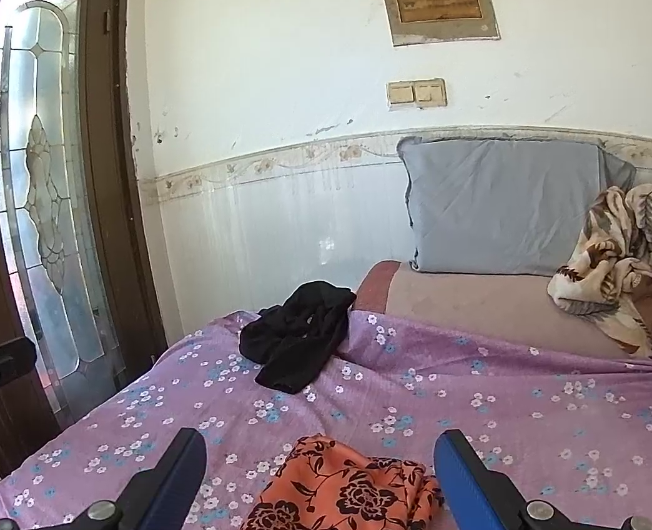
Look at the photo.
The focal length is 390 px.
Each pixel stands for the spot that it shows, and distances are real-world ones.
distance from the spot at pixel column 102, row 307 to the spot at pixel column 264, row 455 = 920 millimeters
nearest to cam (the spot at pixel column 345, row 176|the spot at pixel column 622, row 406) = The spot at pixel column 622, row 406
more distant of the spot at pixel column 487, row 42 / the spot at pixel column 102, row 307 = The spot at pixel column 102, row 307
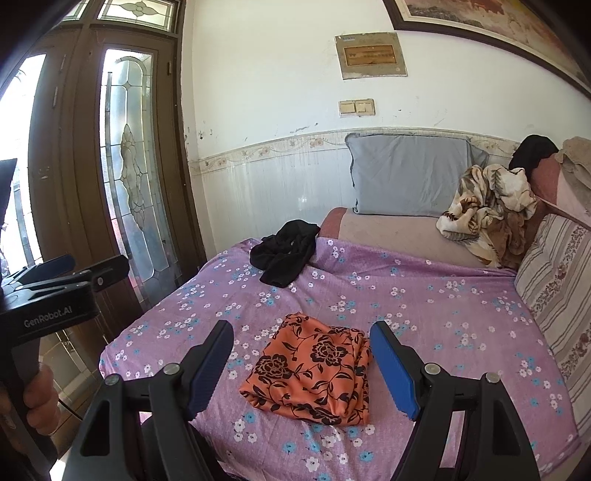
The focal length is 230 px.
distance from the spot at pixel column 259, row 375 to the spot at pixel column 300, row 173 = 995 millimeters
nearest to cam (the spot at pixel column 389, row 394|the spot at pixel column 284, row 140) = The spot at pixel column 389, row 394
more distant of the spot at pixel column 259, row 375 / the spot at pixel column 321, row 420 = The spot at pixel column 259, row 375
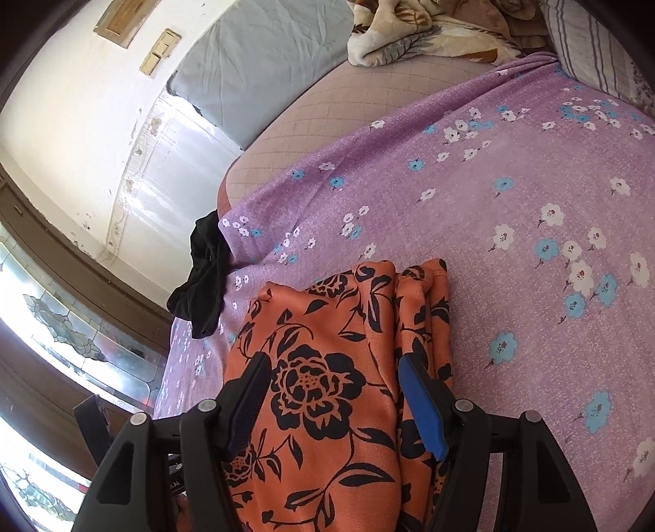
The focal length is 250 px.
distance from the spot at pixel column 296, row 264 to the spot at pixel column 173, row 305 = 435 millimeters
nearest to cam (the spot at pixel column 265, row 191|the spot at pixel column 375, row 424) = The spot at pixel column 375, row 424
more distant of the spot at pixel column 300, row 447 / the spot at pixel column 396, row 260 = The spot at pixel column 396, row 260
